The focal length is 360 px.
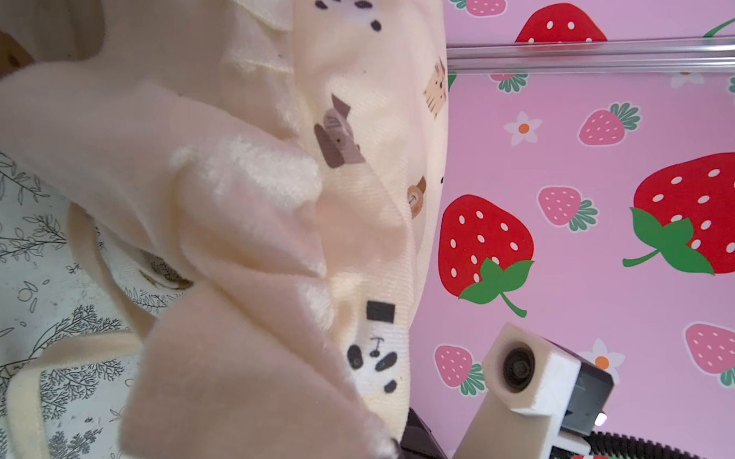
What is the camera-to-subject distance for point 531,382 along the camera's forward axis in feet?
0.447

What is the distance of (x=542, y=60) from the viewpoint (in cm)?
64.5

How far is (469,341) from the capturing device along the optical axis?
1.972 feet

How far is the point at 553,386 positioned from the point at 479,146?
587mm

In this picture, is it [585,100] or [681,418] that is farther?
[585,100]

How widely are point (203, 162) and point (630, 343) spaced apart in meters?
0.633

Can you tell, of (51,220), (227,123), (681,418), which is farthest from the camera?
(681,418)

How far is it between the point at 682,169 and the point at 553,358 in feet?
1.969

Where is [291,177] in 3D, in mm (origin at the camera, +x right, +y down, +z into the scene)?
(-22, -14, 108)

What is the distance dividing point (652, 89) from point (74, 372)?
2.614 ft

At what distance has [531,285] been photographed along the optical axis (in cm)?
58.4

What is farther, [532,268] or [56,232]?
[532,268]

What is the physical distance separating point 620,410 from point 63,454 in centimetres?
63.4

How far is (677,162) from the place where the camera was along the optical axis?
1.801 ft

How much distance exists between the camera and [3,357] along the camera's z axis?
0.585 ft

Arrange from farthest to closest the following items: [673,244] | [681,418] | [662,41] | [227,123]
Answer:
[662,41] > [673,244] > [681,418] > [227,123]

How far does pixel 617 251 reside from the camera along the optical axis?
550 millimetres

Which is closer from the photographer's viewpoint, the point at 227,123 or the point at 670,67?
the point at 227,123

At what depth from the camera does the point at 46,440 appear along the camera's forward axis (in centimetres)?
19.7

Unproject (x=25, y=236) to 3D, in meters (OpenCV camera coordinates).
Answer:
(-0.167, 0.004, 0.182)

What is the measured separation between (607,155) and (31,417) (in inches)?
28.67

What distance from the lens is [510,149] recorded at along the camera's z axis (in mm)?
647

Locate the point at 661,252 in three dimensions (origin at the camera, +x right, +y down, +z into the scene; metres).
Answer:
(0.448, 0.034, 0.529)
